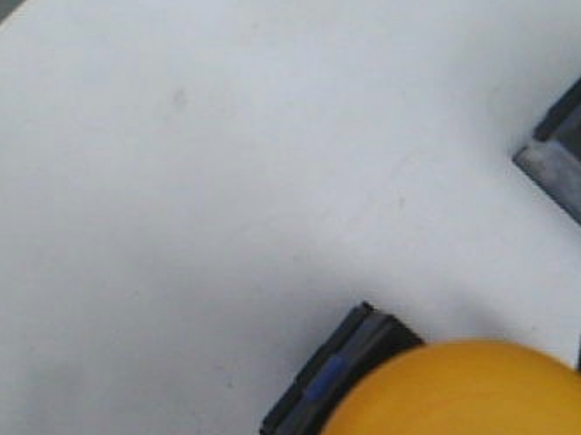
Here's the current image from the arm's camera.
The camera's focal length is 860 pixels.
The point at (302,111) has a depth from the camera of 17.2 centimeters.
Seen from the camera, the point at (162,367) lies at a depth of 16.6 centimeters.
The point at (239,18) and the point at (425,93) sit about 4.0 centimeters from each other.
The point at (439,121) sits 17.3 centimeters from the camera.
